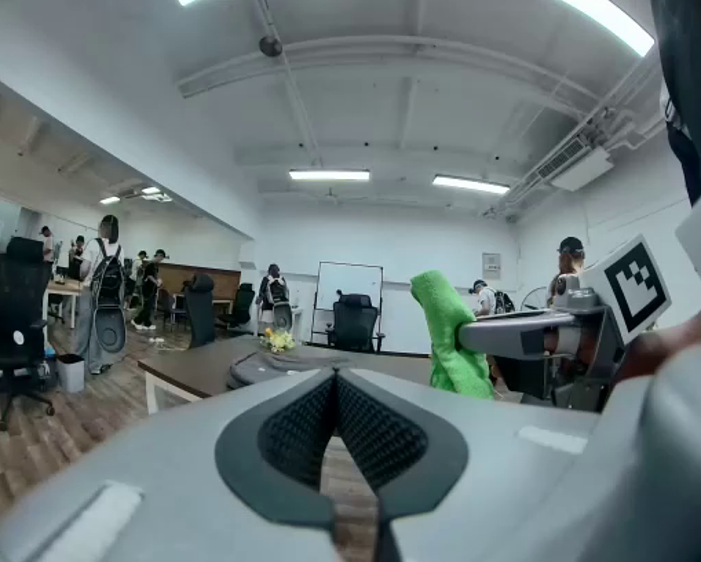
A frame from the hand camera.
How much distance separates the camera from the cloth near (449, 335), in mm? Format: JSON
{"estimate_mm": 186}
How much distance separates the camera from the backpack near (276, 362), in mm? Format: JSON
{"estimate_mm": 735}
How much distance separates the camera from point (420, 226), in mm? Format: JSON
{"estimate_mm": 4012}
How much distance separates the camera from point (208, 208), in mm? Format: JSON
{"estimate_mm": 2538}
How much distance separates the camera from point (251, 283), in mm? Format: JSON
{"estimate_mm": 4065}
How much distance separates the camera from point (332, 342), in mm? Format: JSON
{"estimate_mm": 2453}
